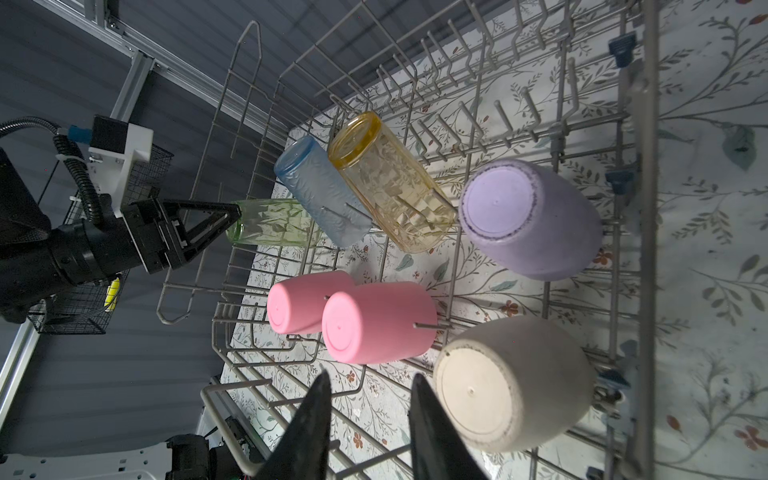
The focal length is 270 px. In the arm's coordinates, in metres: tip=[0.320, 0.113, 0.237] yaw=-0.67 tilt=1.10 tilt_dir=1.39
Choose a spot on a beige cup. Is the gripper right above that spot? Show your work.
Beige cup: pixel (511, 383)
Spot straight below the gripper: (472, 383)
Gap right in the image ≈ 0.021 m
Gap up in the image ≈ 0.001 m
Image right, in the arm's axes = (cos(yaw), sin(yaw)) = (cos(-0.67), sin(-0.67)) = (0.784, -0.621)
Image up, in the arm's axes = (-sin(yaw), cos(yaw)) = (0.621, 0.784)
Move = gap right × image right + gap up × image up = 0.021 × (0.784, -0.621) + 0.001 × (0.621, 0.784) = (0.017, -0.012) m
New position = tip + move = (0.320, 0.113) + (0.017, -0.012) = (0.337, 0.101) m
Length of the move = √(0.017² + (-0.012)²) = 0.021 m
Lined up (within 0.02 m)? 0.021 ≥ 0.02, so no
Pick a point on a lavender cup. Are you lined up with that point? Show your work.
Lavender cup: pixel (531, 220)
Spot straight below the gripper: (472, 383)
Gap right in the image ≈ 0.048 m
Gap up in the image ≈ 0.078 m
Image right, in the arm's axes = (cos(yaw), sin(yaw)) = (cos(-0.67), sin(-0.67)) = (0.784, -0.621)
Image up, in the arm's axes = (-sin(yaw), cos(yaw)) = (0.621, 0.784)
Move = gap right × image right + gap up × image up = 0.048 × (0.784, -0.621) + 0.078 × (0.621, 0.784) = (0.086, 0.031) m
New position = tip + move = (0.320, 0.113) + (0.086, 0.031) = (0.406, 0.144) m
Length of the move = √(0.086² + 0.031²) = 0.091 m
Lined up (within 0.02 m)? 0.091 ≥ 0.02, so no
